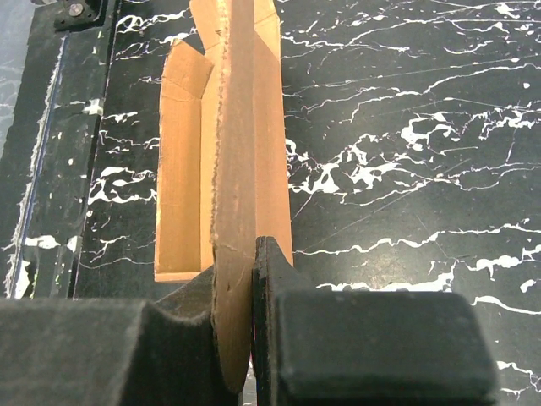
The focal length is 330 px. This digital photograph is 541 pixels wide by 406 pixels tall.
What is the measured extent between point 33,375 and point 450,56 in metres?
0.36

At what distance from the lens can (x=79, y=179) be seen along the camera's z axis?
351 mm

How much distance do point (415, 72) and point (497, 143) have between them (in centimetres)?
9.4

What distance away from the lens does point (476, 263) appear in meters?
0.24

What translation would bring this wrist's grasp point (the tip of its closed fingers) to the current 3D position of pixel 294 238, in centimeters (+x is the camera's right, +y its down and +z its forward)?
(2.8, 1.1, 12.9)

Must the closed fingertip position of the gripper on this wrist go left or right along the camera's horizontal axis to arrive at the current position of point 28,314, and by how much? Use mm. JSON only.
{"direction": "left", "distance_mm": 16}

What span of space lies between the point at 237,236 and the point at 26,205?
13.91 inches

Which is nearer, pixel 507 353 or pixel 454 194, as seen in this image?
pixel 507 353

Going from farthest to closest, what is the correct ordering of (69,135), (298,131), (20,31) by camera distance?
(20,31)
(69,135)
(298,131)

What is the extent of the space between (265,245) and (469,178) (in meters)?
0.21

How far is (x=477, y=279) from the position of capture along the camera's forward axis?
0.24 m

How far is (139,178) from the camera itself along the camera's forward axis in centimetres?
33.2

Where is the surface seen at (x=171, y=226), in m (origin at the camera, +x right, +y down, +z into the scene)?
(-0.080, 0.016, 0.267)

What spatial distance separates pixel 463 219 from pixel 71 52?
1.573 ft

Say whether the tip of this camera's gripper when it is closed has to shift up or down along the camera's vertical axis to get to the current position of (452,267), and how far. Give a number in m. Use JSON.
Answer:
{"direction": "down", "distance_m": 0.029}

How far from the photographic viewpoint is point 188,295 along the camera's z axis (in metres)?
0.08

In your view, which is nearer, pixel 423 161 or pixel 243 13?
pixel 243 13

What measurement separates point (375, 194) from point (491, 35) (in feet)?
0.60

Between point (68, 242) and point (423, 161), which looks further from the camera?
point (68, 242)

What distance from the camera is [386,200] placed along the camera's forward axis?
27.3 cm

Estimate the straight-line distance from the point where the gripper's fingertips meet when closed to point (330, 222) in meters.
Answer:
0.14

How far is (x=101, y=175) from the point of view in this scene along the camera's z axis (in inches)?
13.50

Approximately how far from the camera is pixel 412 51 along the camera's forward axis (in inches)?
12.14

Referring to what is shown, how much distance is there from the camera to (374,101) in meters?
0.30

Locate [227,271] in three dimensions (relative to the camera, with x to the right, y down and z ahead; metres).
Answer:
(-0.012, 0.018, 0.092)

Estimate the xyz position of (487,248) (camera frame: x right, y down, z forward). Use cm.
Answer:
(16.1, 3.1, 24.6)

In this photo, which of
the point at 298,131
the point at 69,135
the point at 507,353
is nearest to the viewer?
the point at 507,353
